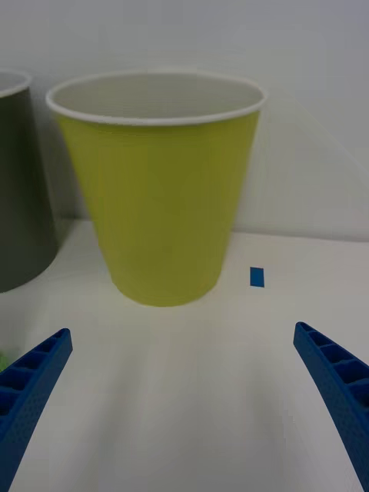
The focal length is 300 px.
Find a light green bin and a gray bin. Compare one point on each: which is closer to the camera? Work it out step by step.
Light green bin: pixel (158, 192), depth ≈ 26.1 cm
Gray bin: pixel (20, 184), depth ≈ 33.1 cm
Comparison: 26.1 < 33.1
Closer: light green bin
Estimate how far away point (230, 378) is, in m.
0.302
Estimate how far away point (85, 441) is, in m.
0.256
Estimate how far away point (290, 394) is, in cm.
29.1
